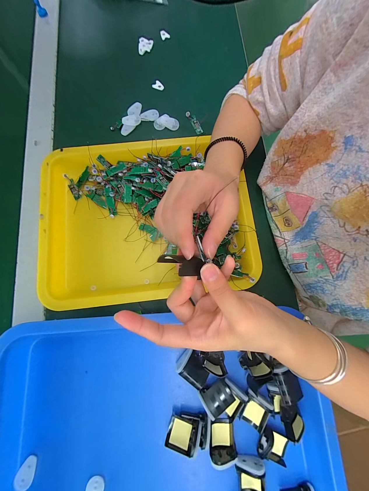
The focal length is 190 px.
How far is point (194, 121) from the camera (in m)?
0.354
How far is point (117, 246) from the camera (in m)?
0.288
